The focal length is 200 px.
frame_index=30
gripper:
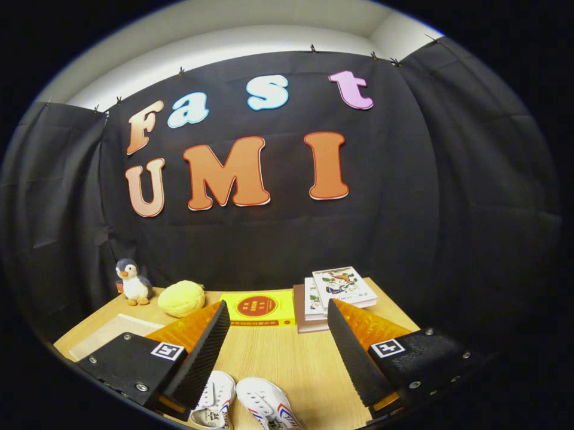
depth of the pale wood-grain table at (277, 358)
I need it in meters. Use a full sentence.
The camera sees the pale wood-grain table at (277, 358) at a depth of 0.336 metres.
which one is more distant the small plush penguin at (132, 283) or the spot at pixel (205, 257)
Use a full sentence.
Of the small plush penguin at (132, 283) and the spot at pixel (205, 257), the one with the larger depth is the spot at pixel (205, 257).
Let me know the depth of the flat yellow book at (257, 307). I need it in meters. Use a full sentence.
Looking through the camera, the flat yellow book at (257, 307) is about 0.523 metres away.
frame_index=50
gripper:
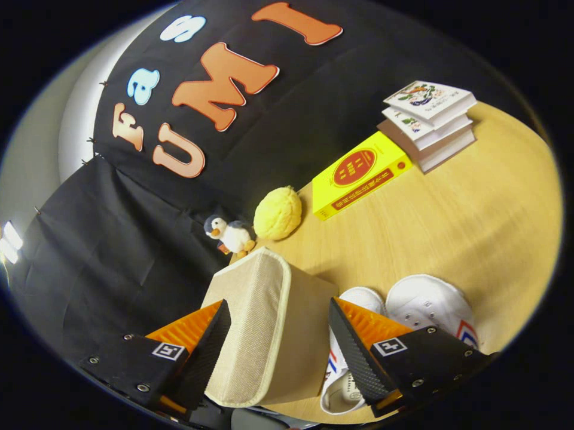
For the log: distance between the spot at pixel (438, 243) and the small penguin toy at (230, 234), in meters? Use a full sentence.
The small penguin toy at (230, 234) lies at a distance from the spot at pixel (438, 243) of about 0.670 metres.
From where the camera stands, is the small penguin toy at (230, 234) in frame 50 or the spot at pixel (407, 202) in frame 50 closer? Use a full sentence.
Of the small penguin toy at (230, 234) in frame 50 and the spot at pixel (407, 202) in frame 50, the shallower in depth is the spot at pixel (407, 202) in frame 50.
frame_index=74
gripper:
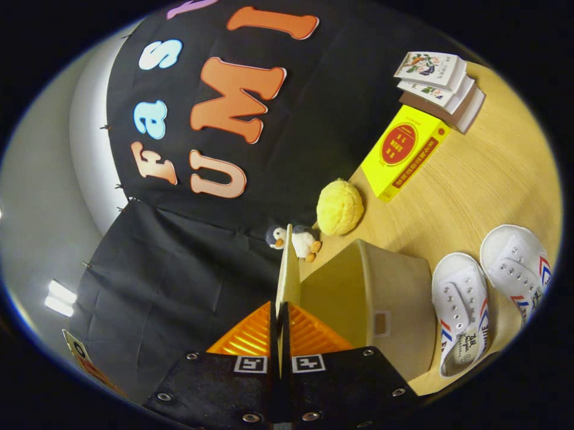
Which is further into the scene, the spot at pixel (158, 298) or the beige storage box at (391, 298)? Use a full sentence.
Comparing the beige storage box at (391, 298) and the spot at pixel (158, 298), the more distant object is the spot at pixel (158, 298).
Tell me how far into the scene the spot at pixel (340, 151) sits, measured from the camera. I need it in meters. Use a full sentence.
The z-distance from the camera to the spot at pixel (340, 151) is 0.697 metres.
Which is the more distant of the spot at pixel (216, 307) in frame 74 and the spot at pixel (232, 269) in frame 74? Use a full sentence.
Of the spot at pixel (216, 307) in frame 74 and the spot at pixel (232, 269) in frame 74, the more distant from the viewpoint is the spot at pixel (232, 269) in frame 74.
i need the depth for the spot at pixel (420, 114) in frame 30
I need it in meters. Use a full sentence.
The camera sees the spot at pixel (420, 114) in frame 30 at a depth of 0.670 metres.
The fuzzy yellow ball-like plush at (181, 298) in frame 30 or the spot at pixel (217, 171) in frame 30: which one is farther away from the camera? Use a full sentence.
Between the fuzzy yellow ball-like plush at (181, 298) in frame 30 and the spot at pixel (217, 171) in frame 30, the object deeper in the scene is the spot at pixel (217, 171) in frame 30.
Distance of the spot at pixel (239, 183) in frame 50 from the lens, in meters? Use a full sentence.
The camera's distance to the spot at pixel (239, 183) in frame 50 comes out to 0.885 metres.
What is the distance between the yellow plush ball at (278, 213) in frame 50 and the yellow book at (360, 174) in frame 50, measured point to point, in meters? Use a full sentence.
From the yellow plush ball at (278, 213) in frame 50 to the yellow book at (360, 174) in frame 50 it is 0.241 metres.
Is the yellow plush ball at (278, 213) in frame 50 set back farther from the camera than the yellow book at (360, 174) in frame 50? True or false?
True
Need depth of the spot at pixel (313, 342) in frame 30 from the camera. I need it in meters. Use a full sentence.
The camera sees the spot at pixel (313, 342) in frame 30 at a depth of 0.390 metres.
